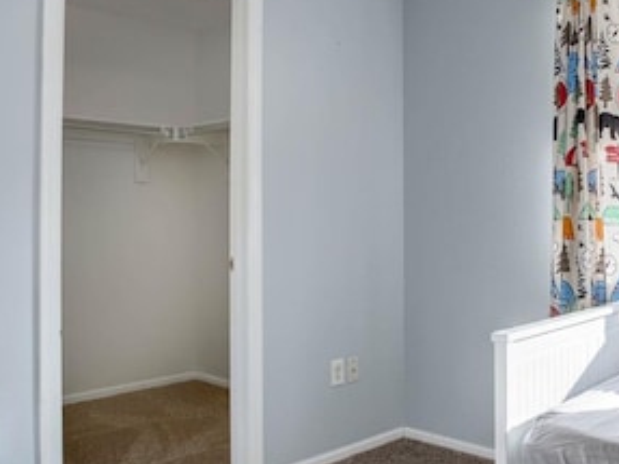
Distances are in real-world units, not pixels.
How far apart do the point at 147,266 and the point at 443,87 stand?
2.50 meters

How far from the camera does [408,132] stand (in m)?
3.52

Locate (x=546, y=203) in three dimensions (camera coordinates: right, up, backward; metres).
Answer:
(1.07, 0.13, -2.83)

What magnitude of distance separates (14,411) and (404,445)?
5.81 ft

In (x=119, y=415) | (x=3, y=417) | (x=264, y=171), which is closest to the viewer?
(x=3, y=417)

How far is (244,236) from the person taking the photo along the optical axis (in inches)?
118

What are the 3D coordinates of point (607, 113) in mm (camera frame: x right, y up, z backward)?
(1197, 481, -2484)

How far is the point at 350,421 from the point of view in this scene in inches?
131

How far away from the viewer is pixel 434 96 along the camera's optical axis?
11.0ft

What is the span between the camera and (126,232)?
4.77 metres

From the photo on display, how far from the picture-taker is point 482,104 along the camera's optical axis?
3110mm

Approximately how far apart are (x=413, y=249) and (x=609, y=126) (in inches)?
51.4

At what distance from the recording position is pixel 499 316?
3062 mm

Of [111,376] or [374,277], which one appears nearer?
[374,277]

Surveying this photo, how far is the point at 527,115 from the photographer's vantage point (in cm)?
291

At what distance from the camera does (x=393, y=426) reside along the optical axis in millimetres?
3507

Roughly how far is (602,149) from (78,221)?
3.31m

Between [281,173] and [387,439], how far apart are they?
148 centimetres

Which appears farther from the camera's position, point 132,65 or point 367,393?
point 132,65

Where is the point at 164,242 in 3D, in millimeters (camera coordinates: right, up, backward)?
(-934, -71, -4927)

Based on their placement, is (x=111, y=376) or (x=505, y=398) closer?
(x=505, y=398)

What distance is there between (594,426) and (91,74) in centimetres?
383

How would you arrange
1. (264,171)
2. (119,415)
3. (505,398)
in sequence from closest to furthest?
(505,398) < (264,171) < (119,415)
